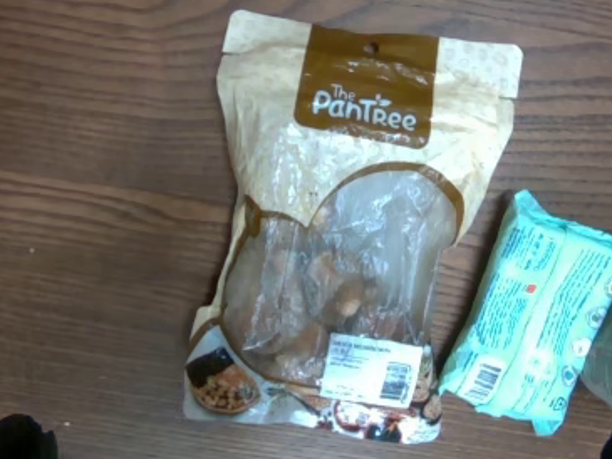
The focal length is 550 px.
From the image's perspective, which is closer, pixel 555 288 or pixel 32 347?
pixel 555 288

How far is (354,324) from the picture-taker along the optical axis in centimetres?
28.2

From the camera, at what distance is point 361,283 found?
28.3 cm

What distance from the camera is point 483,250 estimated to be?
315 millimetres

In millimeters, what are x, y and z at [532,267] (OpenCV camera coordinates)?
(121, 20, 289)

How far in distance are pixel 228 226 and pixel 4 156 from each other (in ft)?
0.426

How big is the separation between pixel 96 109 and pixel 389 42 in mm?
164

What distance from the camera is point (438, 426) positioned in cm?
30.3

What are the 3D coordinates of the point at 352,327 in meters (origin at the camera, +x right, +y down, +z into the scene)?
(0.024, 0.051, 0.281)

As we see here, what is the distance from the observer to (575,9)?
0.306 meters

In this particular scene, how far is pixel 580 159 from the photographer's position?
0.313m

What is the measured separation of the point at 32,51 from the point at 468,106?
0.772 feet

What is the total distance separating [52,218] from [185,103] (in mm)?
99

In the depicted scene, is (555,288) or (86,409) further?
(86,409)

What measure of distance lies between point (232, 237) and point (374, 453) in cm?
15.7

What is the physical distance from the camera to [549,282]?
291mm

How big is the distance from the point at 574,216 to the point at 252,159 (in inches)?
7.46

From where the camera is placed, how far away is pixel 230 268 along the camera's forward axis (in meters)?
0.286

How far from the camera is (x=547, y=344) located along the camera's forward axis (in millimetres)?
295

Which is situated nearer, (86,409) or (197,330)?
(197,330)

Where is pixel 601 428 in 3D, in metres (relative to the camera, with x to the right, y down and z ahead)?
(0.182, 0.123, 0.327)
